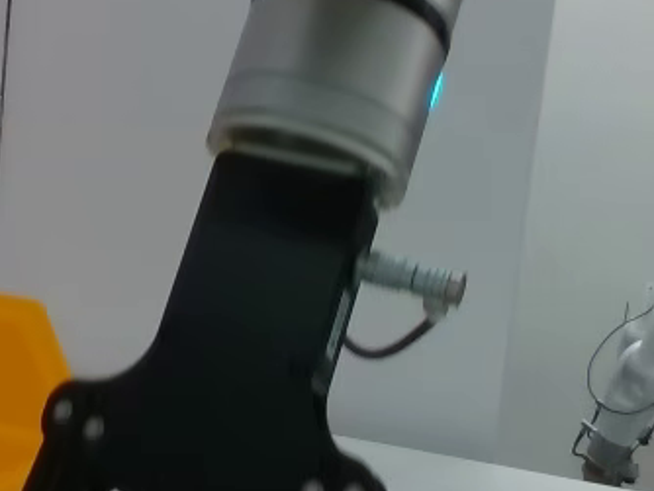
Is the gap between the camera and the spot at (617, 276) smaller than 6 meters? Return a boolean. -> true
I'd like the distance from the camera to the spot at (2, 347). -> about 0.54 meters
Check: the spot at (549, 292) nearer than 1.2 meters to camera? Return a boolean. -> false
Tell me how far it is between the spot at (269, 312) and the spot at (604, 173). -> about 2.27 meters
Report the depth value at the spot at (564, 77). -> about 2.47 meters
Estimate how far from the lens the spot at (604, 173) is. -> about 2.47 meters
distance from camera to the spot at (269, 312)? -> about 0.29 meters
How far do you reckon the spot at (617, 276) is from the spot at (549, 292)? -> about 0.14 meters
